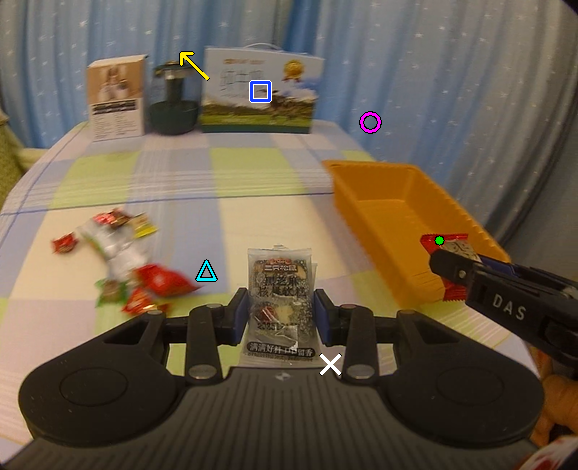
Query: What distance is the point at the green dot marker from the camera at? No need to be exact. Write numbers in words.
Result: seven inches
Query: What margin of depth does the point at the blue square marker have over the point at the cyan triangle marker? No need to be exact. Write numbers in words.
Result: ten inches
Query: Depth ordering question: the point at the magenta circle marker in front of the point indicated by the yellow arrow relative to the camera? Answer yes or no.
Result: no
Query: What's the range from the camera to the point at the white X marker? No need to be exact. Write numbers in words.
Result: nine inches
